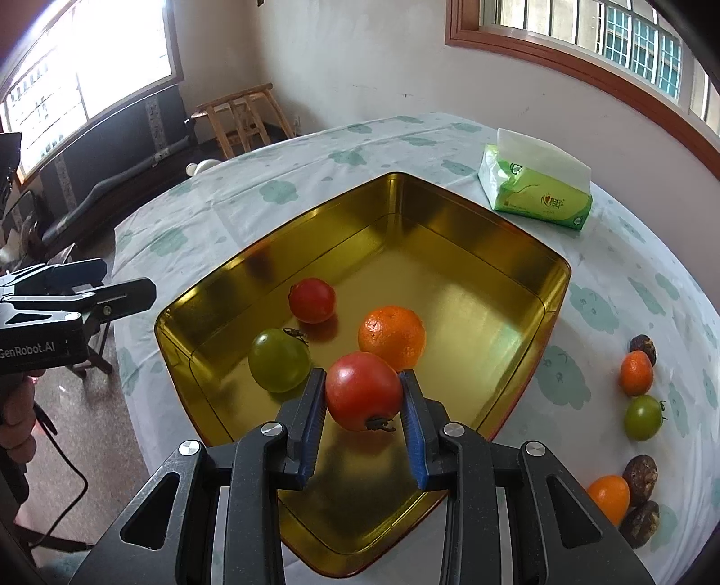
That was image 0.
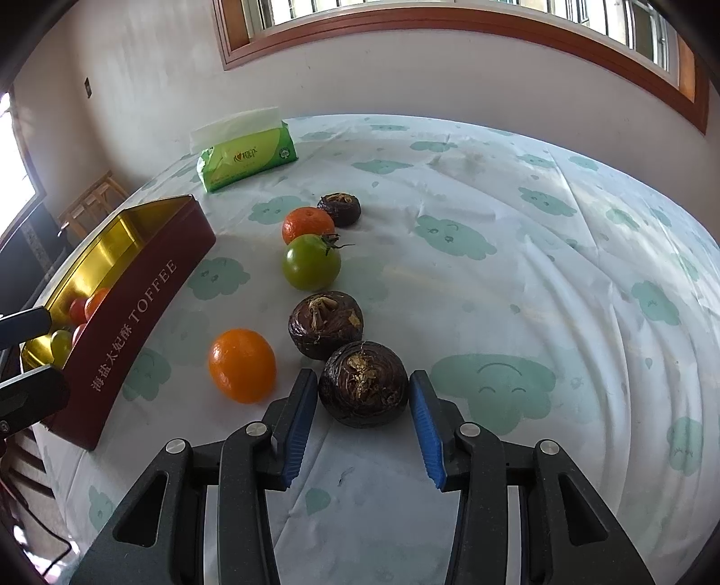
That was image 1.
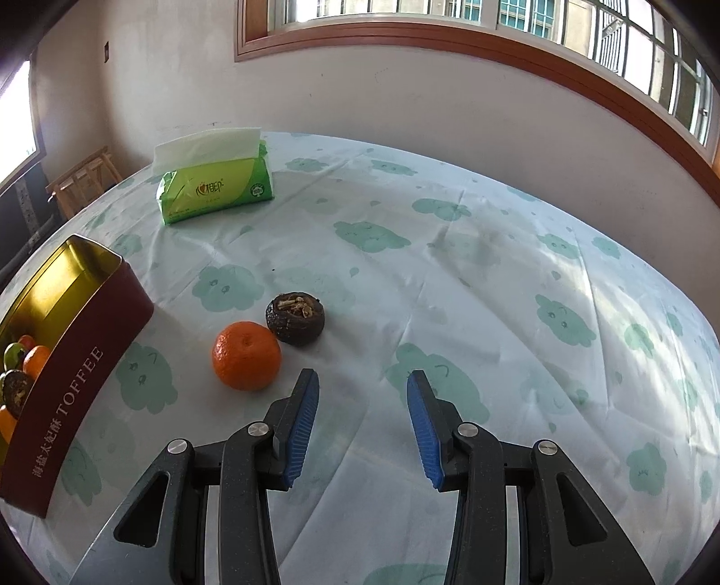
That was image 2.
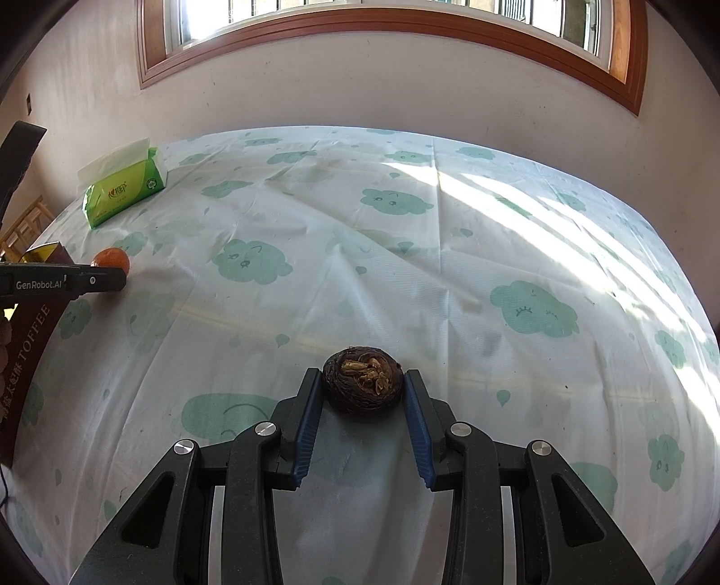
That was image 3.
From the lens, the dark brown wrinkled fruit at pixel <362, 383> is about 0.108 m away.
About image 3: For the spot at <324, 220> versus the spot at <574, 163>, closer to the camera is the spot at <324, 220>.
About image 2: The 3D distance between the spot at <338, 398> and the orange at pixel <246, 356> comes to 0.053 m.
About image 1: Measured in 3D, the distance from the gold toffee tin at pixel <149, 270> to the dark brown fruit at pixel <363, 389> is 0.182 m.
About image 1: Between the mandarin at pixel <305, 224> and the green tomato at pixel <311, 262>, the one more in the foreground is the green tomato.
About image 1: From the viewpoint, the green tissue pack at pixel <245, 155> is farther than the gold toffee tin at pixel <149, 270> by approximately 0.134 m.
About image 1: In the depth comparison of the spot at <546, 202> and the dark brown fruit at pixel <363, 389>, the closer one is the dark brown fruit at pixel <363, 389>.
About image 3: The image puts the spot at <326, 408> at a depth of 0.120 m.
